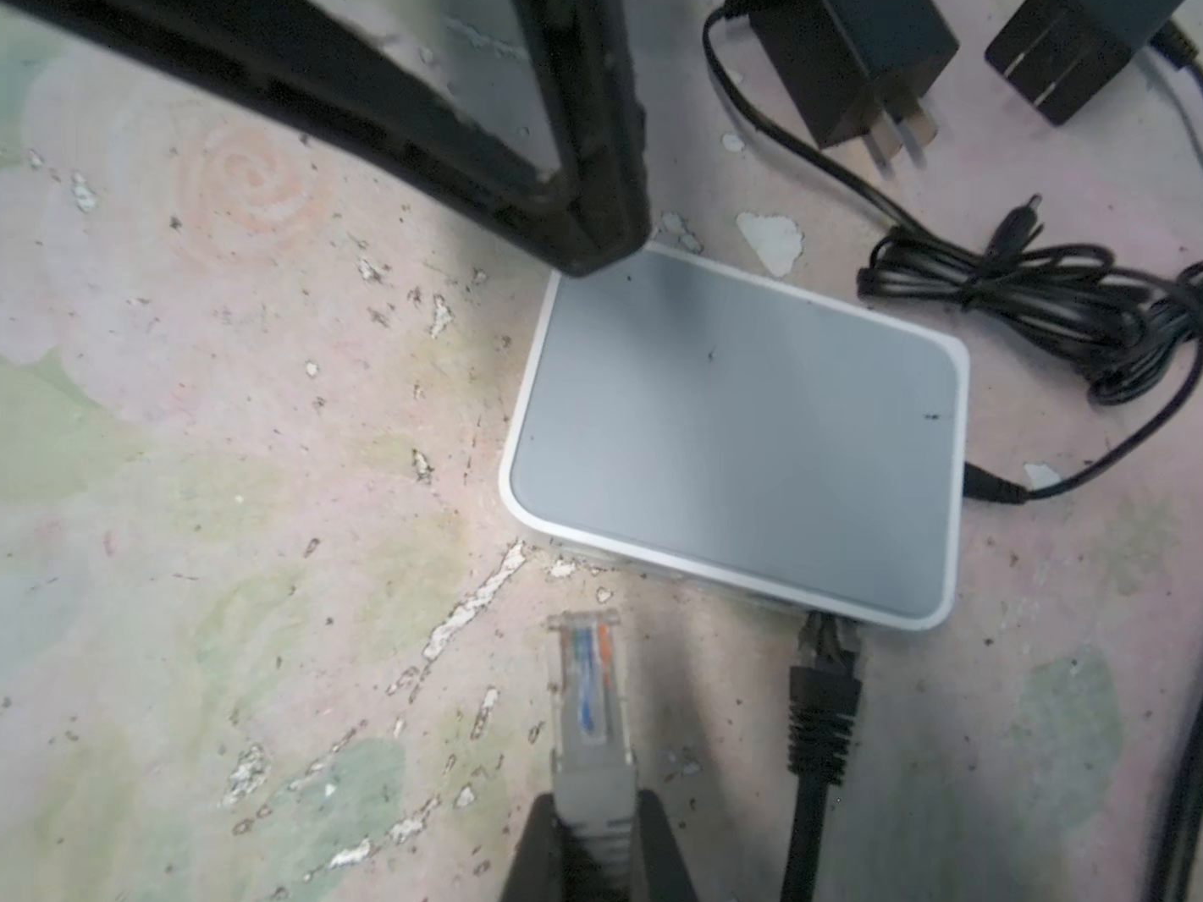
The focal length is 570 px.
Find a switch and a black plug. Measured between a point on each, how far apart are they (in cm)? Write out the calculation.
Switch: pixel (730, 440), depth: about 12.8 cm
Black plug: pixel (827, 668), depth: about 12.8 cm
Difference in the image plane: about 5.2 cm
Depth difference = 12.8 - 12.8 = 0.0 cm
Total distance = sqrt(difference in the image plane^2 + depth difference^2) = sqrt(5.2^2 + 0.0^2) = 5.2 cm
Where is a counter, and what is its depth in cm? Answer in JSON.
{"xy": [158, 491], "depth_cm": 13.1}
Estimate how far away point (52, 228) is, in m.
0.14
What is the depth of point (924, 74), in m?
0.16
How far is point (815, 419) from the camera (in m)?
0.13
